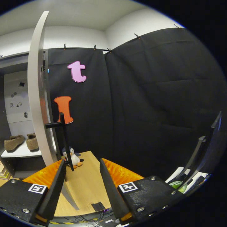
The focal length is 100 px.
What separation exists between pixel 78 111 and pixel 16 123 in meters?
0.55

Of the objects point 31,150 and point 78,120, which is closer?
point 31,150

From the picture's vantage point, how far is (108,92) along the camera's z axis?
41.27 inches

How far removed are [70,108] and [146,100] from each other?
26.40 inches

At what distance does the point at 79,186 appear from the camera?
1.516ft

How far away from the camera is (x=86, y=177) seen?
0.55 meters

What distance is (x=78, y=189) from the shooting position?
42.3 cm

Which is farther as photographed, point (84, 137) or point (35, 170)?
point (84, 137)

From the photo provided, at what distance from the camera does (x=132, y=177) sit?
88 mm

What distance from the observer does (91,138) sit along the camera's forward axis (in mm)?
997

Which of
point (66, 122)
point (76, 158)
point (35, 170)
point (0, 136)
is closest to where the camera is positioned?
point (0, 136)

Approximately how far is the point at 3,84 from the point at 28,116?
1.185ft

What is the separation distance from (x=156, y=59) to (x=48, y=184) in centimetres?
93.8

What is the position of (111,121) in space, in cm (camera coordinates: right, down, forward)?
(-2.0, 9.6, 108.5)

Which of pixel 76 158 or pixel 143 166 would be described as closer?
pixel 76 158

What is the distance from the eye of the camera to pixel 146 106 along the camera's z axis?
0.85m

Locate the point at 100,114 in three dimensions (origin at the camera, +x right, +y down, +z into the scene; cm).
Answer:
(-12.9, 0.9, 101.9)

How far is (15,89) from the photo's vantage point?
46.1 centimetres

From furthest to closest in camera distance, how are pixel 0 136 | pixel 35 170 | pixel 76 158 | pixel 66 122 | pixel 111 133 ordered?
pixel 111 133 > pixel 66 122 > pixel 76 158 > pixel 35 170 > pixel 0 136

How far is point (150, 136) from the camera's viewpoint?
0.84 meters

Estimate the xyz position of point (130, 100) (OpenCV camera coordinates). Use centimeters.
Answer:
(16.5, -13.5, 95.9)

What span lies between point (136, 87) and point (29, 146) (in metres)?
0.93

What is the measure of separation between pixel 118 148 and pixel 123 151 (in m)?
0.09
